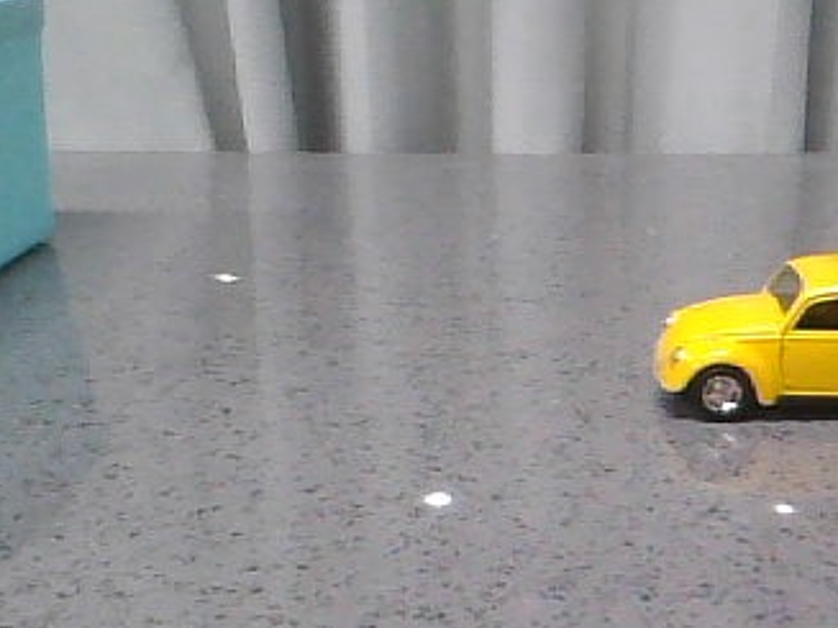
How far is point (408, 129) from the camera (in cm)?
77.9
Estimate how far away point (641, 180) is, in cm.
79.7
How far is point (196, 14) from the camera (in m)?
0.790
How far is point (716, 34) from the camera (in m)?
0.734
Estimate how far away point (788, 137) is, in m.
0.749
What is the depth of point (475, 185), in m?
0.867
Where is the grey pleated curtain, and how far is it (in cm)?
(193, 11), 78.9 cm
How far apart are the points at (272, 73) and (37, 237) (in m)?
0.256
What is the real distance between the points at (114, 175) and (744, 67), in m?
0.380
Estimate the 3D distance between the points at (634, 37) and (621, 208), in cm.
10.9
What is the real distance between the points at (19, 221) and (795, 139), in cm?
44.6
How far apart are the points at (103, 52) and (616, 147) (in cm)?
31.8
